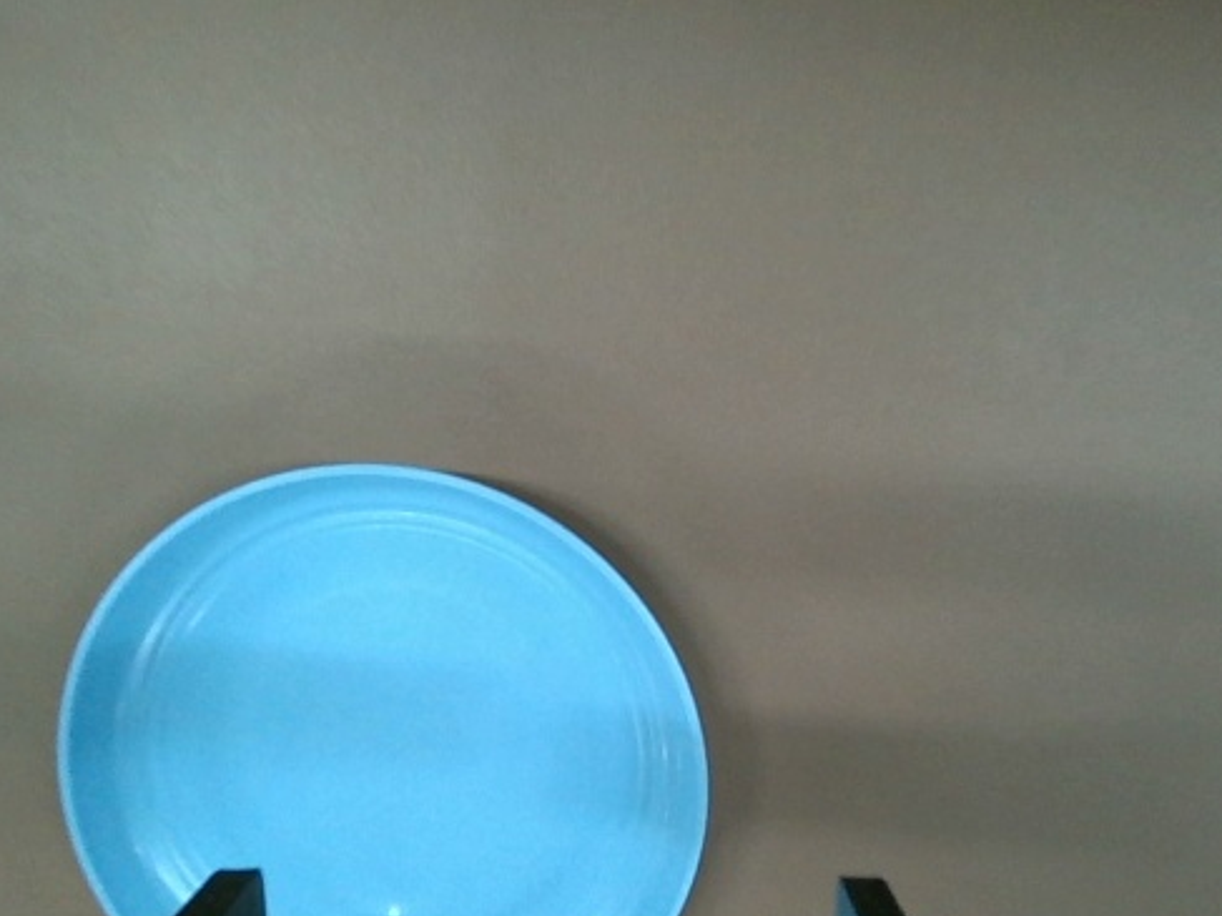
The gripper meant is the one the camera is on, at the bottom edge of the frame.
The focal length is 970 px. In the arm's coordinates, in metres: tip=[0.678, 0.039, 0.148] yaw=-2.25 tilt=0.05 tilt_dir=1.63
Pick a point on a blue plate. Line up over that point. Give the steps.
Blue plate: at (370, 686)
Spot straight below the gripper: (602, 671)
Error right in the picture ≈ -0.074 m
Error up in the picture ≈ -0.006 m
Picture right, in the arm's axes = (cos(yaw), sin(yaw)) = (cos(-2.25), sin(-2.25)) = (-0.628, -0.778)
Picture up, in the arm's axes = (-sin(yaw), cos(yaw)) = (0.778, -0.628)
Move = error right × picture right + error up × picture up = -0.074 × (-0.628, -0.778) + (-0.006) × (0.778, -0.628) = (0.042, 0.061) m
Goal = tip + move = (0.678, 0.039) + (0.042, 0.061) = (0.720, 0.100) m
Distance to move = √(0.042² + 0.061²) = 0.074 m
Lined up already (within 0.02 m)? 0.074 ≥ 0.02, so no
